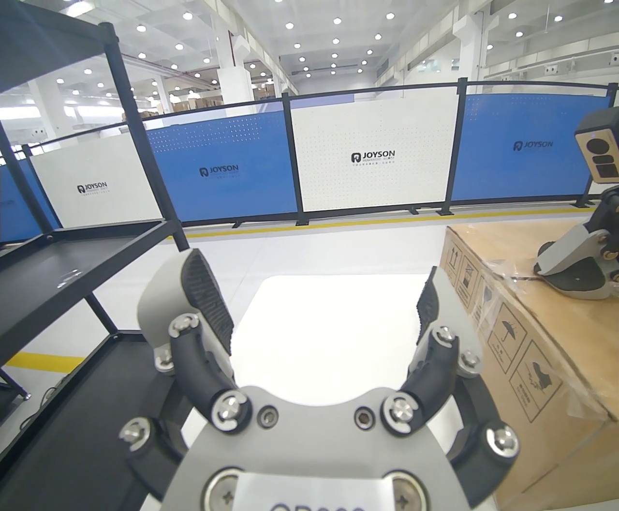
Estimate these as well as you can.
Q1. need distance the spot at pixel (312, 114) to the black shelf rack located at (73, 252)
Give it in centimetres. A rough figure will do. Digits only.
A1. 200

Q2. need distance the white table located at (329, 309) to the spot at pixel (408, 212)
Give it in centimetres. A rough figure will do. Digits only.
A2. 227

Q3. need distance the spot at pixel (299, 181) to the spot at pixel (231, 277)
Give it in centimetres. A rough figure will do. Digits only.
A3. 114

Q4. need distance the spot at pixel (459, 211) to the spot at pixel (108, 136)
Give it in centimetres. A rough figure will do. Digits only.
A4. 351

